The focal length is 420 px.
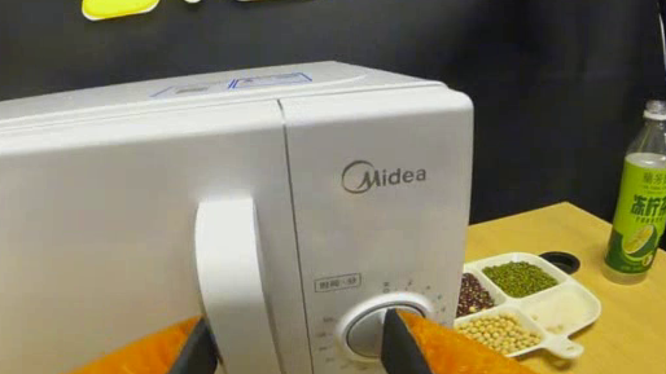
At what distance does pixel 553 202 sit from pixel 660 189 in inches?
15.14

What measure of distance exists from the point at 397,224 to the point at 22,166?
0.453ft

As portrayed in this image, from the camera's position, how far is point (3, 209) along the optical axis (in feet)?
0.385

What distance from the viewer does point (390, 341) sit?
14.4cm

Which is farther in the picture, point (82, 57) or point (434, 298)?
point (82, 57)

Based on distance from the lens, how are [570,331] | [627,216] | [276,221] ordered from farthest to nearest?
[627,216]
[570,331]
[276,221]

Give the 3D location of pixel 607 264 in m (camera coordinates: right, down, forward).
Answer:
(0.284, 0.100, 0.357)

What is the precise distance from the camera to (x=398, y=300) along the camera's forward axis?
0.168 metres

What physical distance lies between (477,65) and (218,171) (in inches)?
21.94

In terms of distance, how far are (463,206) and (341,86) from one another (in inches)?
2.88

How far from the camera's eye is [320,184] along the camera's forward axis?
0.466 ft

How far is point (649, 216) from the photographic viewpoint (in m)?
0.306

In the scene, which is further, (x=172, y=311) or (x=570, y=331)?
(x=570, y=331)

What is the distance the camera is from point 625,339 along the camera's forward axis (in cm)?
26.9

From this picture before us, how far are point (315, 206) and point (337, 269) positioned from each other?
3.3 cm

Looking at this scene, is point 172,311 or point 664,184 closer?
point 172,311

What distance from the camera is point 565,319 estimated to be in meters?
0.302

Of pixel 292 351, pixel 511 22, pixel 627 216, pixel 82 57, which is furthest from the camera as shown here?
pixel 511 22

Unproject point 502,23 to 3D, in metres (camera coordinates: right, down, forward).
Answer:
(0.270, -0.281, 0.564)

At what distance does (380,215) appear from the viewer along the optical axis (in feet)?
0.495

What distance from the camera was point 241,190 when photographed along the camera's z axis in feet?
0.449

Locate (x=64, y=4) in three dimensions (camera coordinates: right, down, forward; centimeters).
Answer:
(-37.2, -27.8, 43.1)

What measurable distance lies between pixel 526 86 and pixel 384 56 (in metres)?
0.243
